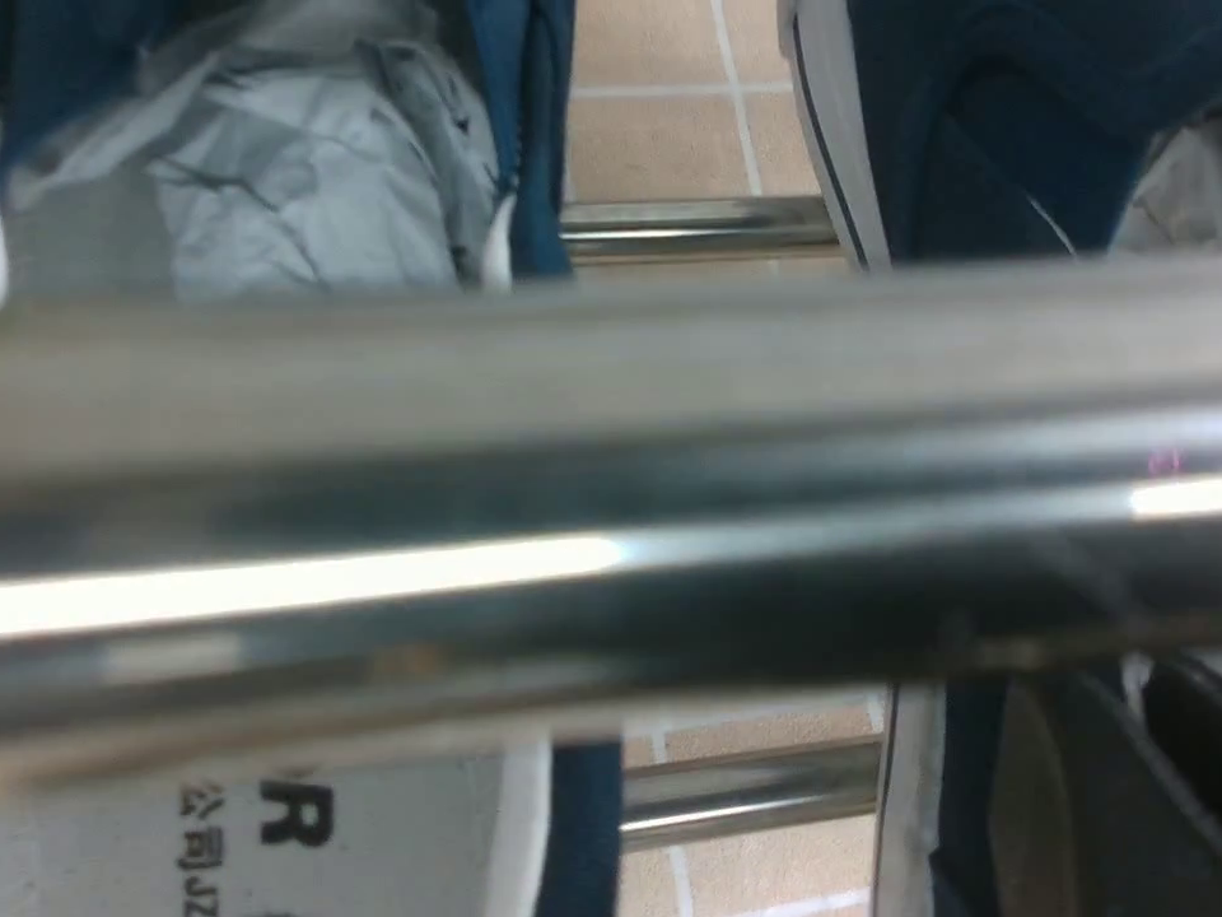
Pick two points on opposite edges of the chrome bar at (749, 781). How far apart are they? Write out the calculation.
Actual size ~ 1.5 cm
Opposite edges: (745, 755), (757, 830)
Apparent size = sqrt((757 - 745)**2 + (830 - 755)**2) = 76 px
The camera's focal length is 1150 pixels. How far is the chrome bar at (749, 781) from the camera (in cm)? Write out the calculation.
Depth = focal length * actual size / apparent size = 1150 * 1.5 / 76 = 22.7 cm
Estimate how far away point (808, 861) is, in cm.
23.5
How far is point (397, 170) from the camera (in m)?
0.135
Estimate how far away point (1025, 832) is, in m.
0.107
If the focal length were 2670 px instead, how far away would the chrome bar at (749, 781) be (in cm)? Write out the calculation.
Depth = focal length * actual size / apparent size = 2670 * 1.5 / 76 = 52.7 cm
